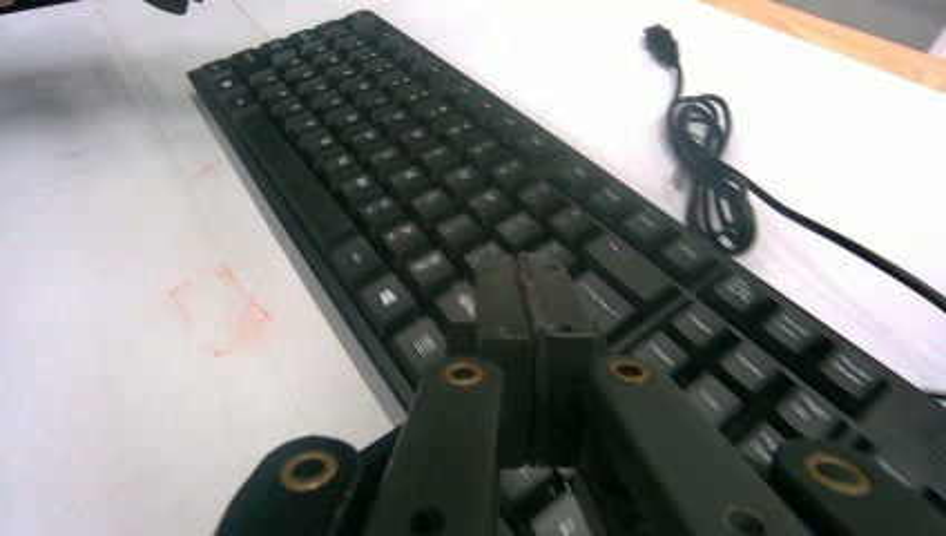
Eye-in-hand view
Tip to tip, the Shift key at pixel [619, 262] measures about 3.2 cm.
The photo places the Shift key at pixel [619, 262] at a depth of 17.5 cm.
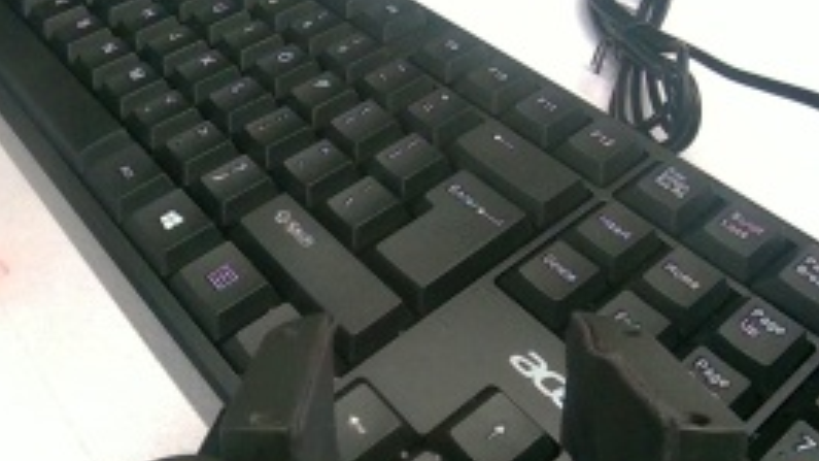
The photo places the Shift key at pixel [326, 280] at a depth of 15.0 cm.
